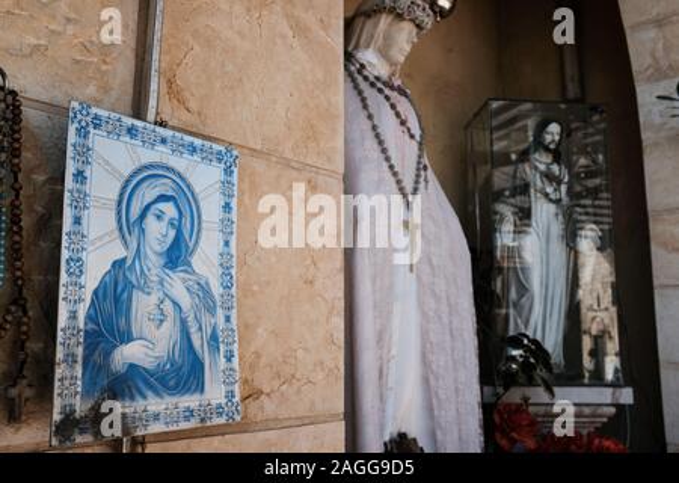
0.3 feet: is the glass display case at x=545, y=236 wider than that? -> yep
Depth estimate for the glass display case at x=545, y=236, please. Use feet. A rough figure will do. -> around 5 feet
Guess how far the rosary bead necklace at x=402, y=119 is from the lens. Use feet. A rough figure will do. -> around 4 feet
which is bigger between the cross pendant at x=411, y=240 and the glass display case at x=545, y=236 -> the glass display case
How far from the camera would you say the cross pendant at x=411, y=240 is in feet? A rough figure will do. -> around 4 feet
